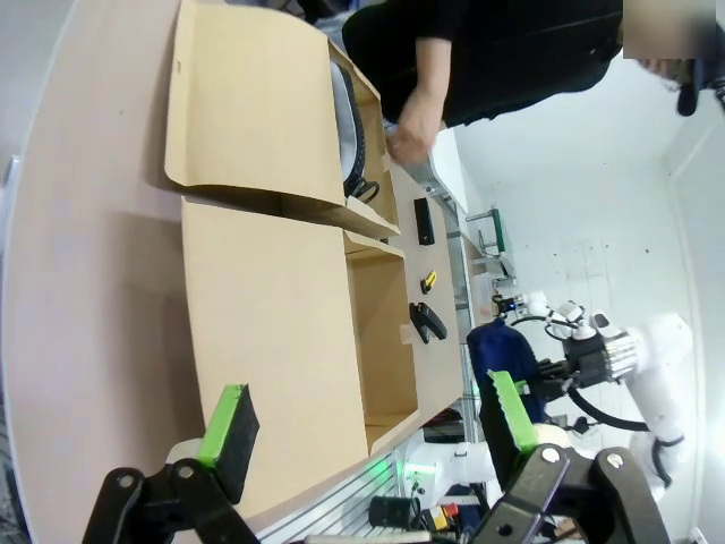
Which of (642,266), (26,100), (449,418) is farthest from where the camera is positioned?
(642,266)

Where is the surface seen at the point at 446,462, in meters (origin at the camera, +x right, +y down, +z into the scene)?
(0.222, 0.486, 0.991)

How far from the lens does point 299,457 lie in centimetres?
31.9

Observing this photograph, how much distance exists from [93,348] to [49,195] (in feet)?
0.365

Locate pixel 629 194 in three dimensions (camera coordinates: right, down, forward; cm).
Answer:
(256.3, -80.3, 331.3)

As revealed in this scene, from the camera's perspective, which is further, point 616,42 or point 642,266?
point 642,266

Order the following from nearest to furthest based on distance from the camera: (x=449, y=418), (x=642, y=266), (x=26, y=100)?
(x=26, y=100) → (x=449, y=418) → (x=642, y=266)

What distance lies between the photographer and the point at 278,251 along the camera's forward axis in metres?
0.340

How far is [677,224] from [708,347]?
3.911 ft

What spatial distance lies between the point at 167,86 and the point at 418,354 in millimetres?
692

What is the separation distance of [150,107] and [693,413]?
418.7 cm

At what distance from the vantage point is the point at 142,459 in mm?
257

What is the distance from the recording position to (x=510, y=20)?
659 millimetres

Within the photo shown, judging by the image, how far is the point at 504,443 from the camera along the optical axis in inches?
4.30

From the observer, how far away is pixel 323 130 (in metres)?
0.428

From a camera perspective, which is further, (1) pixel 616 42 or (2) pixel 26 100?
(1) pixel 616 42

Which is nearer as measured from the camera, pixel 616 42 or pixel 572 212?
pixel 616 42

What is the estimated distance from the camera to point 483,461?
957 millimetres

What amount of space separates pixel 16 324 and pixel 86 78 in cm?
19.7

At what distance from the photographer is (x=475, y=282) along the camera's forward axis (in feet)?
7.330

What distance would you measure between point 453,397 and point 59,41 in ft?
3.618

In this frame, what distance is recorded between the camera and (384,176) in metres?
0.621

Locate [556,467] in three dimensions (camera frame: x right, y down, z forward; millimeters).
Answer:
(47, 46, 85)
